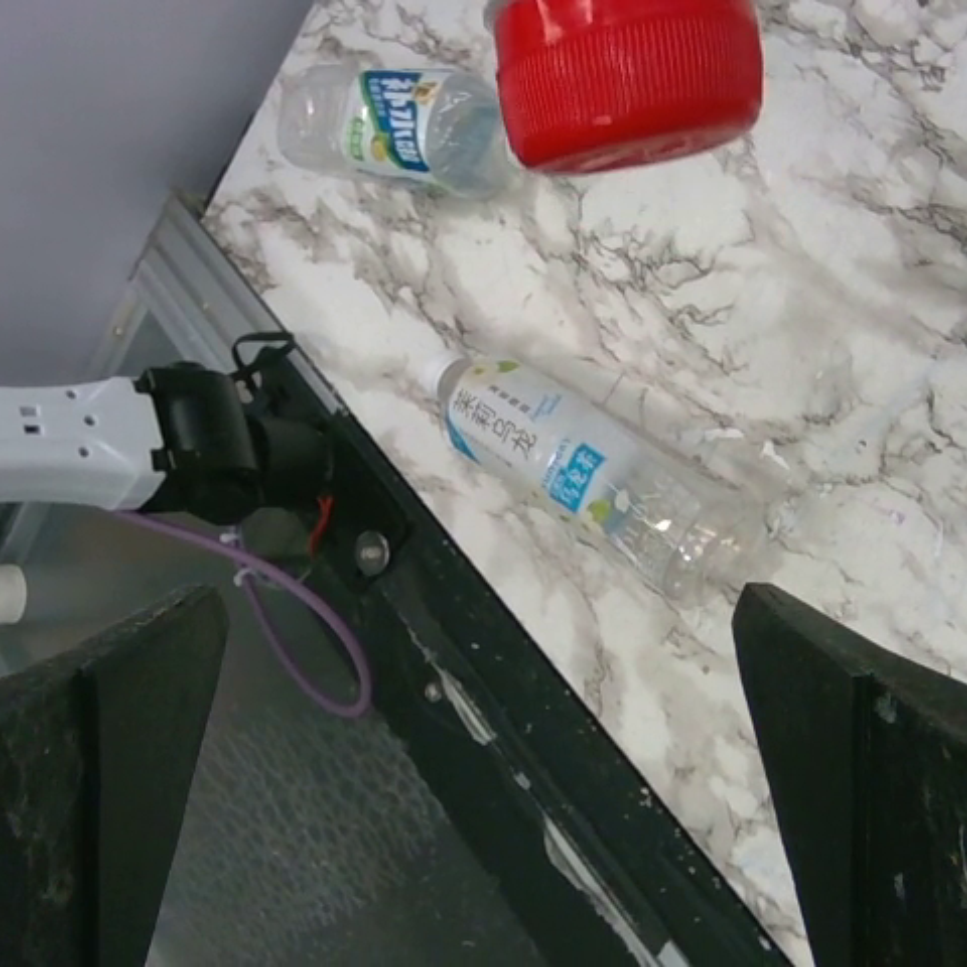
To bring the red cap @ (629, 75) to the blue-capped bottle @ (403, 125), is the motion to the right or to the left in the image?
left
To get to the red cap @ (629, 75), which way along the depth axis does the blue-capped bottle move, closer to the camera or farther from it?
closer
